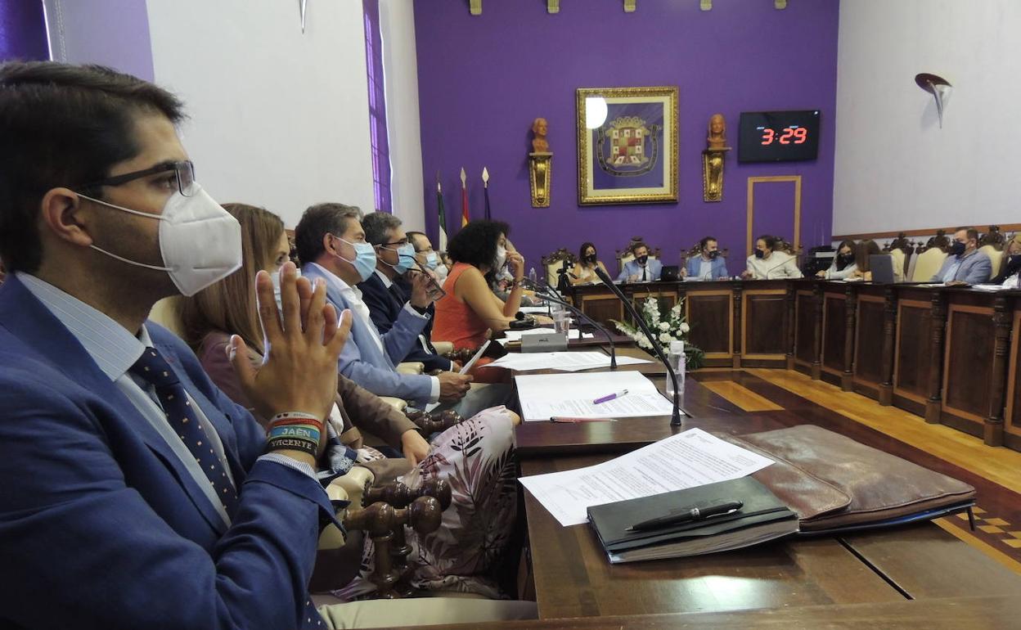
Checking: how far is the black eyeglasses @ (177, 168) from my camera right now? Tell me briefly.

It's roughly 30 inches from the lens.

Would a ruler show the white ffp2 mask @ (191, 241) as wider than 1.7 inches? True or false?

True.

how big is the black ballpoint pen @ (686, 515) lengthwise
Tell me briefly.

About 5 inches, I think.

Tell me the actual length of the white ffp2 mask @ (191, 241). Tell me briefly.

Estimated 8 inches.

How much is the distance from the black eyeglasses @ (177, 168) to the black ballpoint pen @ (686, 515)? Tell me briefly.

About 26 inches.

